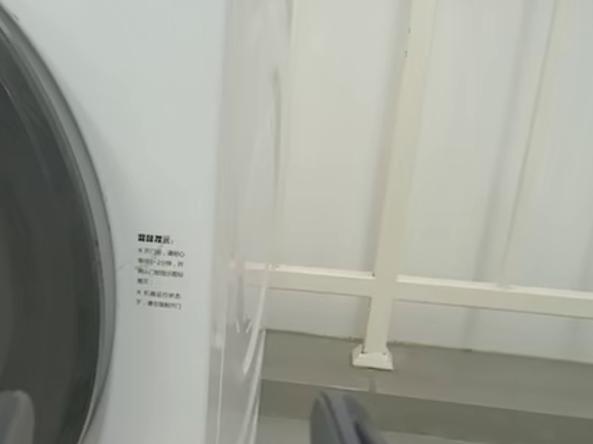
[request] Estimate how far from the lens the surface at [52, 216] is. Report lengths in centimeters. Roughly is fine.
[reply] 37
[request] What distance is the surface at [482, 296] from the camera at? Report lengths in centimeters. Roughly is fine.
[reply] 134
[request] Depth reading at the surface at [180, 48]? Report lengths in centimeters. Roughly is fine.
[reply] 39
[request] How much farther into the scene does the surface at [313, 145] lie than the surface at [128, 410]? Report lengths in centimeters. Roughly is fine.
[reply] 92
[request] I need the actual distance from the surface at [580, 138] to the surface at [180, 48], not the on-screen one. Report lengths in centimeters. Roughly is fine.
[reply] 108
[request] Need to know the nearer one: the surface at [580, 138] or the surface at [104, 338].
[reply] surface at [104, 338]
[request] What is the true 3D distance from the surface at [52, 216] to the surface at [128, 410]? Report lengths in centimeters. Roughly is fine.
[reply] 14
